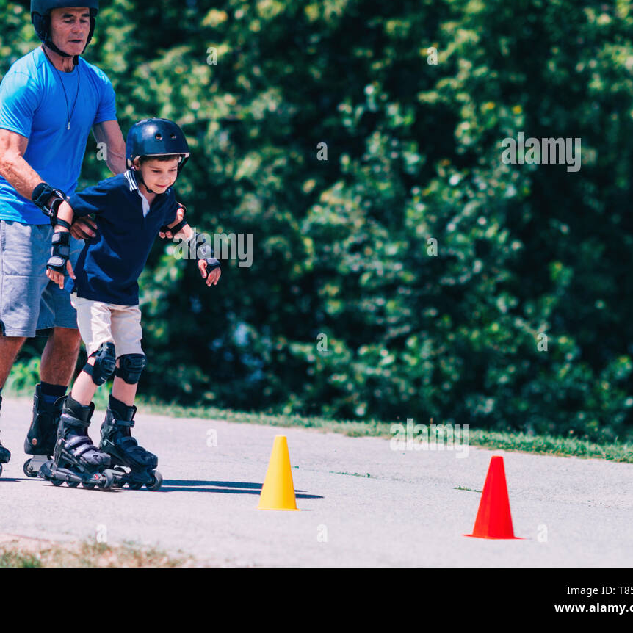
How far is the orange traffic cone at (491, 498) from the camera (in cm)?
1062.5
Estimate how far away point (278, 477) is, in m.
11.664
